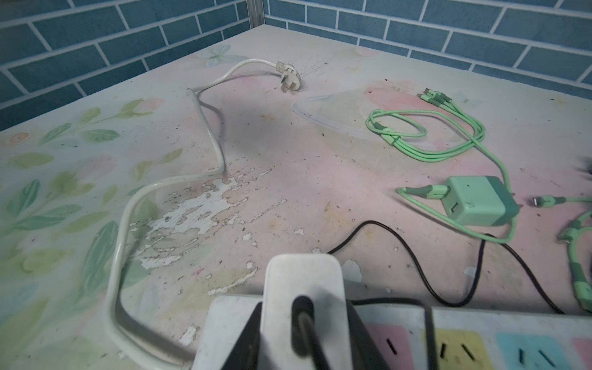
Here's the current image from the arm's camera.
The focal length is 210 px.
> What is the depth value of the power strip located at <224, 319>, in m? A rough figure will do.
Roughly 0.12 metres from the viewpoint.
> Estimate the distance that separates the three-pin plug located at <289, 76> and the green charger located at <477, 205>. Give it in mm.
My estimate is 301 millimetres.
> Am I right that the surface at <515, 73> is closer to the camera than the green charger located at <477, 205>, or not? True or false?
false
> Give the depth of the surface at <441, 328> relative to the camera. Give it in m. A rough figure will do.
About 0.12 metres.
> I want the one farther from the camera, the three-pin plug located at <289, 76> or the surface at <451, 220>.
The three-pin plug located at <289, 76> is the more distant one.
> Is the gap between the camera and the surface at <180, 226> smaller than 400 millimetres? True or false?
true
